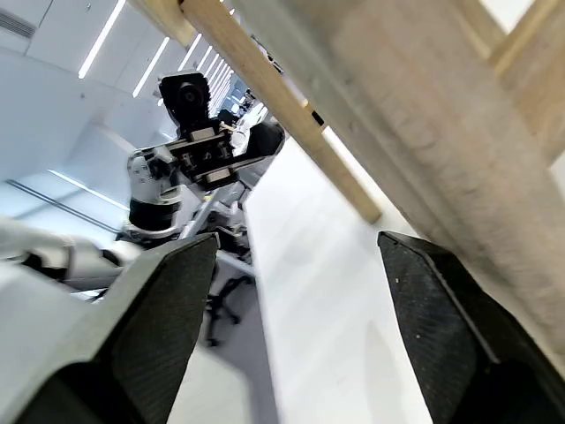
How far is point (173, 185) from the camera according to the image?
31.0 centimetres

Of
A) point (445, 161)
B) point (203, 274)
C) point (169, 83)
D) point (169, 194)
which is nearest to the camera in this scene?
point (445, 161)

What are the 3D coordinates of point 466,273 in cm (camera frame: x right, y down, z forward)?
(4.0, 1.1, 6.3)

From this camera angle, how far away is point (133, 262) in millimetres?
68

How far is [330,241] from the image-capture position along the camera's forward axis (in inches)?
12.01

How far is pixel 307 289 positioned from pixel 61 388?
254 mm

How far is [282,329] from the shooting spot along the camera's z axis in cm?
28.8

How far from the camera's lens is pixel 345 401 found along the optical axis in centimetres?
18.2

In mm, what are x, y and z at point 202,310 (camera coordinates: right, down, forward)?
(-30, 29, 89)

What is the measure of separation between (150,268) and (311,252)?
0.269m

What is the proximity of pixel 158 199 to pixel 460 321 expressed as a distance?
34.3 centimetres

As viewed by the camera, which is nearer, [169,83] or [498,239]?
[498,239]

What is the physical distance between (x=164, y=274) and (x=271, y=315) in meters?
0.271

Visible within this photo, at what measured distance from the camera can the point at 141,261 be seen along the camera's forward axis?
6.9 centimetres

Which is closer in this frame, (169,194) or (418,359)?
(418,359)

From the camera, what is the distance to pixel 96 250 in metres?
0.363

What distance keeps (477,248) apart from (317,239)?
261 millimetres

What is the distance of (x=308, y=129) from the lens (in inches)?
8.38

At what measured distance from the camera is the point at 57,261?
321 millimetres

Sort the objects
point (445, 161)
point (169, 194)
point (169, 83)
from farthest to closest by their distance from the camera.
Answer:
point (169, 194)
point (169, 83)
point (445, 161)

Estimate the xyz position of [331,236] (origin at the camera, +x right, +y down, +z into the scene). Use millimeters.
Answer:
(44, 13, 309)

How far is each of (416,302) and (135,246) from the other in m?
0.387

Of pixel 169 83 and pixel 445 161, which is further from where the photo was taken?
pixel 169 83
